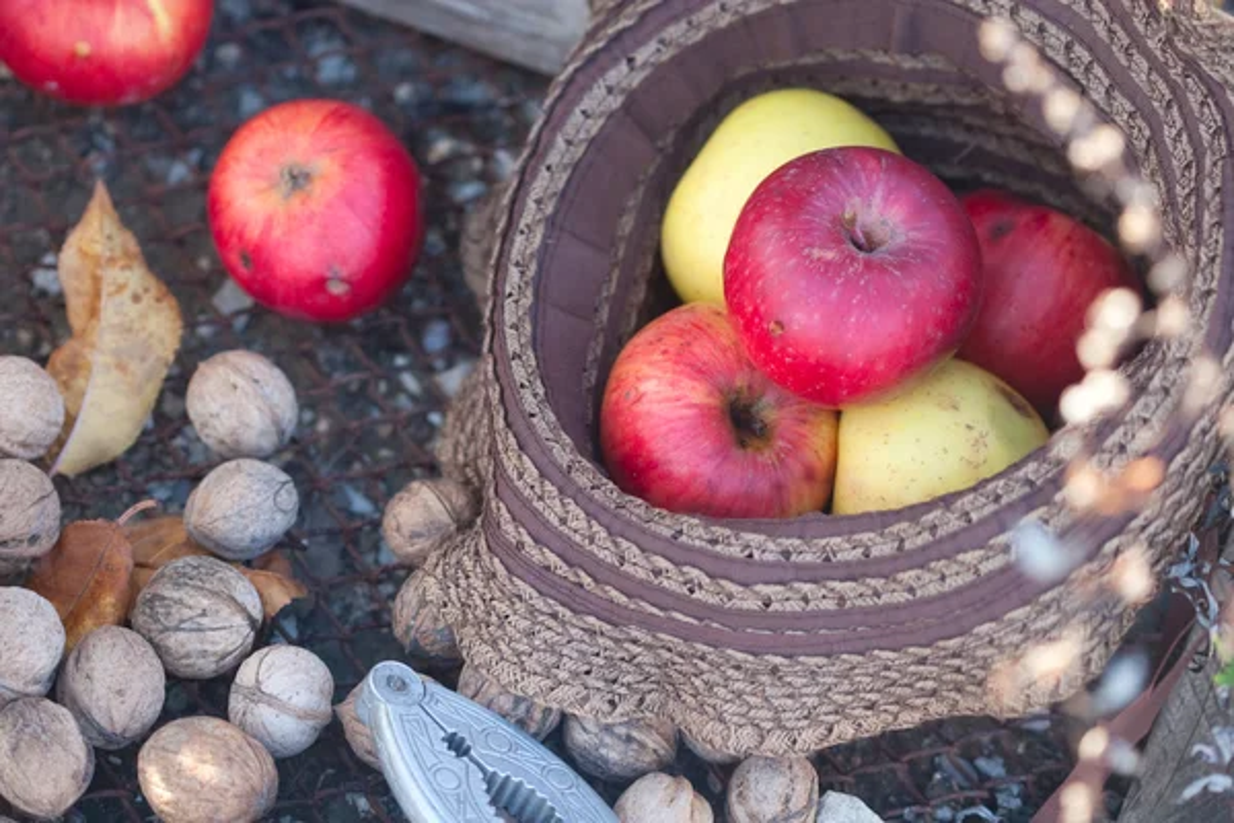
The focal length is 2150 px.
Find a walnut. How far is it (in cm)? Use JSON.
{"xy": [198, 616], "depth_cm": 62.4}
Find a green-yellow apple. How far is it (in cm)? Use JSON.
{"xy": [743, 173], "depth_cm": 63.5}
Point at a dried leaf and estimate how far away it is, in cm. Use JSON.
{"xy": [110, 340], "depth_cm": 69.3}
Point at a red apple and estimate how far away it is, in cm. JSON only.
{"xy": [852, 274], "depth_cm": 57.6}
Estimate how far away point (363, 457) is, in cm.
71.9
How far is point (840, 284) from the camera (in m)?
0.576
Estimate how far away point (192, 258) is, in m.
0.751
